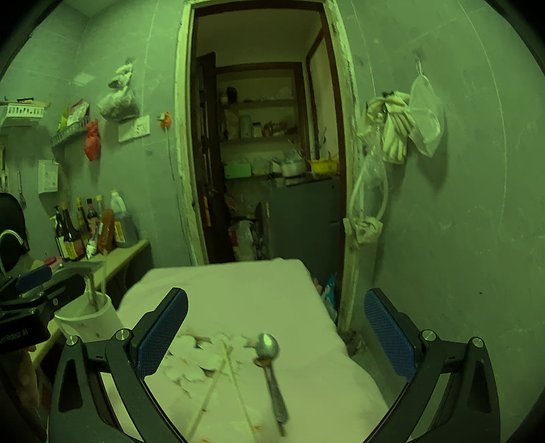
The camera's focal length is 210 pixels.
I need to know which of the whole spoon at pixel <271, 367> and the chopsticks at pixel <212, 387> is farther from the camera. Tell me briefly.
The whole spoon, I'd say.

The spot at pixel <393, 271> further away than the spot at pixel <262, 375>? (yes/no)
yes

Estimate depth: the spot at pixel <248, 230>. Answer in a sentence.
The spot at pixel <248, 230> sits about 181.4 centimetres away.

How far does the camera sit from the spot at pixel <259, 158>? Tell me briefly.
Looks like 204.9 centimetres.

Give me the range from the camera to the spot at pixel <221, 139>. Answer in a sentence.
The spot at pixel <221, 139> sits about 186.2 centimetres away.

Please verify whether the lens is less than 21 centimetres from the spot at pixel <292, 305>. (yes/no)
no

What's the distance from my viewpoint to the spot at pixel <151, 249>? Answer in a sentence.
I'd say 84.9 centimetres.

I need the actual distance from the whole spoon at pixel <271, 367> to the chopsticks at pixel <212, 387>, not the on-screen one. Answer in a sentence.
The distance is about 9.1 centimetres.

